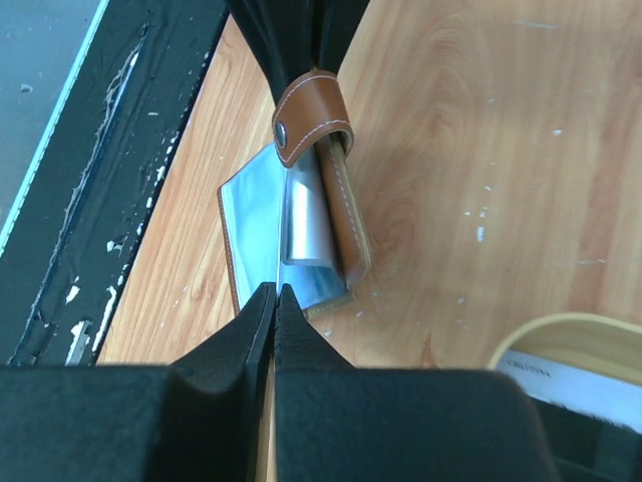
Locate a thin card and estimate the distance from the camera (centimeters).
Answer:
(282, 247), 16.2 centimeters

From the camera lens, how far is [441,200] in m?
0.251

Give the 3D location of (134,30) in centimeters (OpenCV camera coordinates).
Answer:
(-15.3, -17.2, 34.1)

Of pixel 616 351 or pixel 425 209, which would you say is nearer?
pixel 616 351

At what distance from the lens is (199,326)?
0.886 feet

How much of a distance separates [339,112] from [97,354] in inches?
9.71

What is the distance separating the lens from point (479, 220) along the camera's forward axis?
0.798ft

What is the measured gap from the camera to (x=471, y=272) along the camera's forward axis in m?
0.238

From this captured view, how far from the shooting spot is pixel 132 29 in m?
0.343

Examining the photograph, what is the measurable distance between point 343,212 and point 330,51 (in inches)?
2.19

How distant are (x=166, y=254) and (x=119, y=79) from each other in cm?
15.5

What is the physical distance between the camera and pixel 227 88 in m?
0.309

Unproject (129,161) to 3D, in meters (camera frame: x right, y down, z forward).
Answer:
(-0.144, -0.060, 0.315)

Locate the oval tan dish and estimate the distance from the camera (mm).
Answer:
(620, 330), 181 mm

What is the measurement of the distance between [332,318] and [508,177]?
0.413 feet

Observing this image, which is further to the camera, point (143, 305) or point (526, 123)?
point (143, 305)

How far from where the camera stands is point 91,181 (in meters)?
0.319

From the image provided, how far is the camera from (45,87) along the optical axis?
354mm
